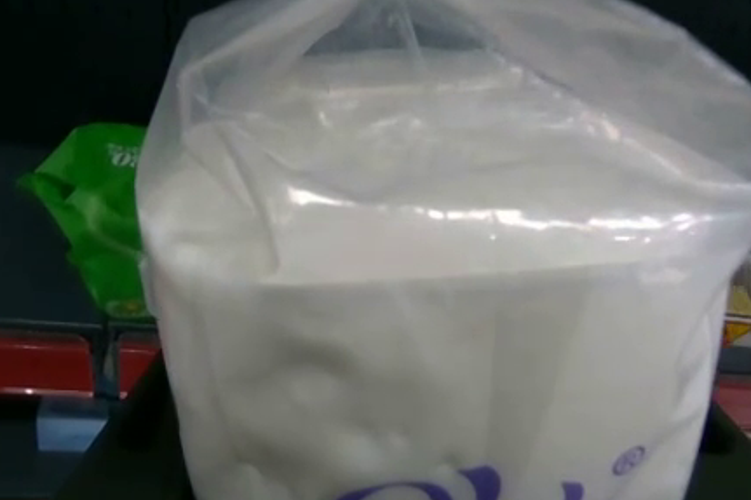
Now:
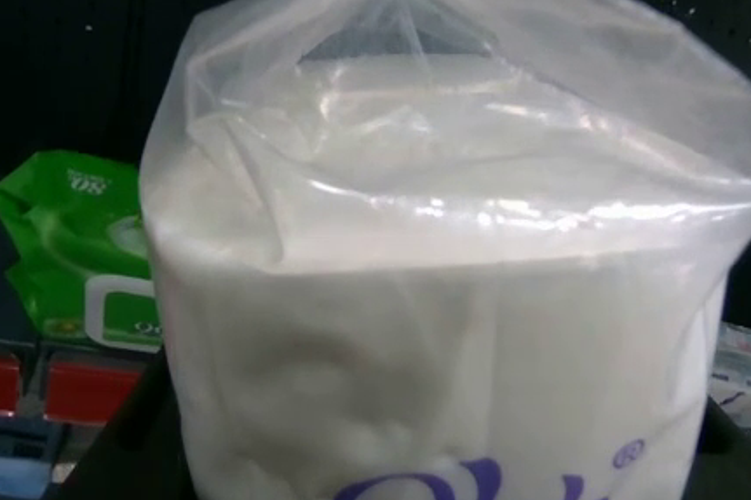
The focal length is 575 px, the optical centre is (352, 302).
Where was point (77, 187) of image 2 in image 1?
[119, 162]
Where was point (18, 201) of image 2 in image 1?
[60, 184]
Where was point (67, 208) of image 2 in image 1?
[110, 187]
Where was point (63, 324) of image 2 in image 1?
[126, 305]
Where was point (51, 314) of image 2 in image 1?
[112, 296]
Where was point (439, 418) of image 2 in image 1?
moved
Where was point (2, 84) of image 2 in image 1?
[49, 54]
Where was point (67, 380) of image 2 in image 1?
[137, 359]
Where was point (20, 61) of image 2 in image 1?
[62, 28]
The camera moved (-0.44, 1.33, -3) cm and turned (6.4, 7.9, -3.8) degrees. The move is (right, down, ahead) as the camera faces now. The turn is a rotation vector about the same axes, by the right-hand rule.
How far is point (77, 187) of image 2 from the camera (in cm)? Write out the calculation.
In image 1: (119, 162)
Lens distortion: small
Corrected for the turn = (119, 162) rotated by (-6.4, -7.9, 3.8) degrees = (36, 203)
Parallax in x = 36 - 77 = -41 px
Pixels from centre = 36 - 352 = -316 px
Depth = (focal length · move right - pixels from centre · move ahead) / parallax = (575 · (-0.44) - (-316) · (-3)) / (-41) = (-253 - 948) / (-41) = -1201 / (-41) = 29.3 cm
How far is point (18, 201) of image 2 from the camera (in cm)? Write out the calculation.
In image 1: (60, 184)
Lens distortion: small
Corrected for the turn = (60, 184) rotated by (-6.4, -7.9, 3.8) degrees = (-34, 220)
Parallax in x = -34 - 18 = -52 px
Pixels from centre = -34 - 352 = -386 px
Depth = (focal length · move right - pixels from centre · move ahead) / parallax = (575 · (-0.44) - (-386) · (-3)) / (-52) = (-253 - 1158) / (-52) = -1411 / (-52) = 27.1 cm
